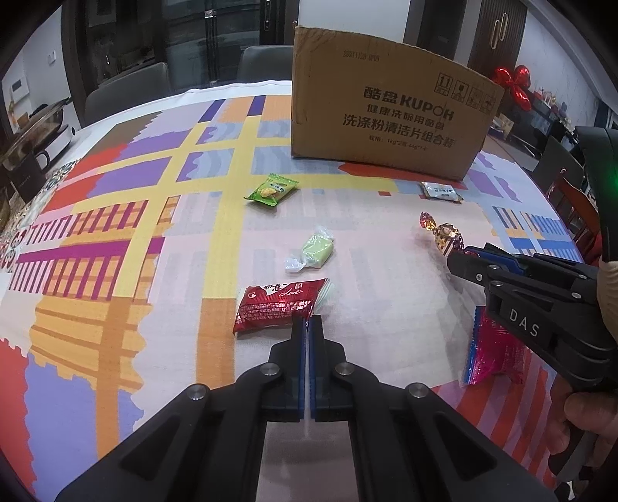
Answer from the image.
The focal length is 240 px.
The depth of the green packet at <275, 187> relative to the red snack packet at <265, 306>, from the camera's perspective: farther.
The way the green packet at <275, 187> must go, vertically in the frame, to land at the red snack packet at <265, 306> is down.
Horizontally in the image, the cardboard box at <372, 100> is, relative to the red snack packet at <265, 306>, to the right.
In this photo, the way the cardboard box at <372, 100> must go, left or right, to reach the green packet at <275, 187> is left.
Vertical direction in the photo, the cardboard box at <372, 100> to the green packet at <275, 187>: down.
